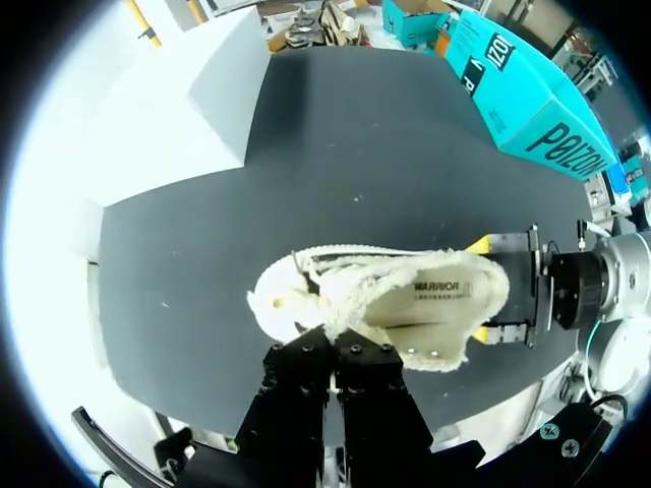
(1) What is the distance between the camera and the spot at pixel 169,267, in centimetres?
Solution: about 23.6 centimetres
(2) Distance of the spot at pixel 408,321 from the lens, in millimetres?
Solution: about 171 millimetres
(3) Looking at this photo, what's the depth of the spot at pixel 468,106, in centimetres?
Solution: about 25.6 centimetres
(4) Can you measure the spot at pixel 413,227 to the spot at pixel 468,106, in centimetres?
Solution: about 27.0 centimetres
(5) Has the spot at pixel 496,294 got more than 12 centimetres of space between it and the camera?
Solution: yes
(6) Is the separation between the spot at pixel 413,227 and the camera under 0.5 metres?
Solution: yes
